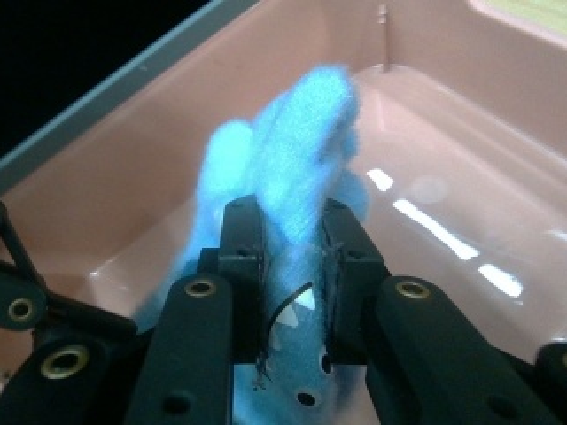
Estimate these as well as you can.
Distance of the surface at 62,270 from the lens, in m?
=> Roughly 0.201 m from the viewpoint.
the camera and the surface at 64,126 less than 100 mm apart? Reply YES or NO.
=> NO.
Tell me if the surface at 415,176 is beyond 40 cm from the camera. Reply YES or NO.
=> NO.
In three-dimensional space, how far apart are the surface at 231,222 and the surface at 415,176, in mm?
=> Around 138 mm, point to point.
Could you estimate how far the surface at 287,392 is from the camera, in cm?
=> I'd estimate 7.9 cm.
